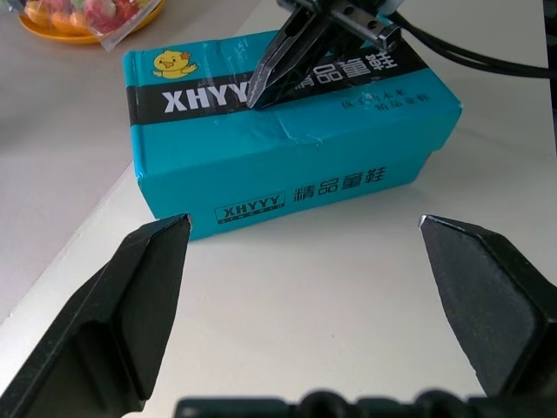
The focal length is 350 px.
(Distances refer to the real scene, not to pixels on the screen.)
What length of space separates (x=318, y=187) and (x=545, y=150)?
204mm

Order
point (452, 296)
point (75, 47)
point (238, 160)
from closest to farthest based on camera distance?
point (452, 296), point (238, 160), point (75, 47)

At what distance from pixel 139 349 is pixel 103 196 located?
10.52 inches

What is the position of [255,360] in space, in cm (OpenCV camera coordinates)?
(-1.4, 9.4, 21.8)

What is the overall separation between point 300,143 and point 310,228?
0.268ft

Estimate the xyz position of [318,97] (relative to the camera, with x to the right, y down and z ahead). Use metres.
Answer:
(0.026, -0.077, 0.227)

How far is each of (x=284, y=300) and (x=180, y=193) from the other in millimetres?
100

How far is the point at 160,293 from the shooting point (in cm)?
7.7

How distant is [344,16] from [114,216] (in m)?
0.23

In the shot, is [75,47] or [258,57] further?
[75,47]

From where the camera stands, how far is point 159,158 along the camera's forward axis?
0.653 feet

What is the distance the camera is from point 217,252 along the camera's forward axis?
25.8 cm

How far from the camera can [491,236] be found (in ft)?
0.25

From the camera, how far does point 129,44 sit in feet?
1.33

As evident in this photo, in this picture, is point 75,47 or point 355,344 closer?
point 355,344

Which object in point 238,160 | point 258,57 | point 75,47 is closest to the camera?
point 238,160

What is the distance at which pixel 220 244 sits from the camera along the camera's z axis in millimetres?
262

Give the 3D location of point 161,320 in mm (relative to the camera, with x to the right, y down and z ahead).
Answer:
(-26, 24, 77)

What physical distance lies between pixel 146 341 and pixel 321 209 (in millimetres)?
216

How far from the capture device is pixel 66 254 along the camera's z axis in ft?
0.89

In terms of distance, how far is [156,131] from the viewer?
0.694ft

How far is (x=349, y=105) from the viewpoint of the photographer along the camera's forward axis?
222mm

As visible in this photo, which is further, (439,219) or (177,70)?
(177,70)
